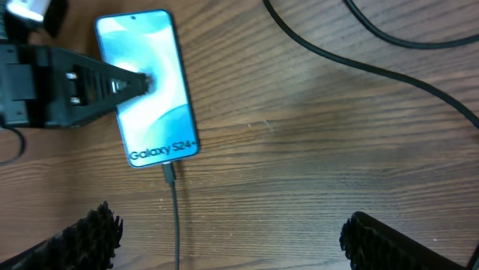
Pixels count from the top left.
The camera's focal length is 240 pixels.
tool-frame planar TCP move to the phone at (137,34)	10.6 centimetres to the left, 6.0 centimetres up
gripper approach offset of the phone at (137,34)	20.0 centimetres
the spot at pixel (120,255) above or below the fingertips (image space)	below
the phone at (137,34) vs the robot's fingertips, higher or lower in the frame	higher
